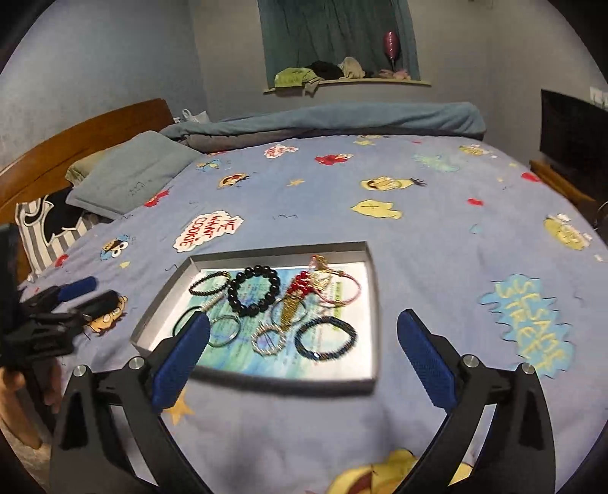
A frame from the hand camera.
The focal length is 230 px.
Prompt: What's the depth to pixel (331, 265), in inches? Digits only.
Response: 12.7

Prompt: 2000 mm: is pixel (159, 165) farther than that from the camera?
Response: No

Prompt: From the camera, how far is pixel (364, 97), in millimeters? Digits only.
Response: 1791

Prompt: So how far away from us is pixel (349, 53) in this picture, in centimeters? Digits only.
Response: 189.7

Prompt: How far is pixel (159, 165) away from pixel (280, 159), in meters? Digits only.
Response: 0.604

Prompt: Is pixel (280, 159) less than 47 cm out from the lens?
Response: No

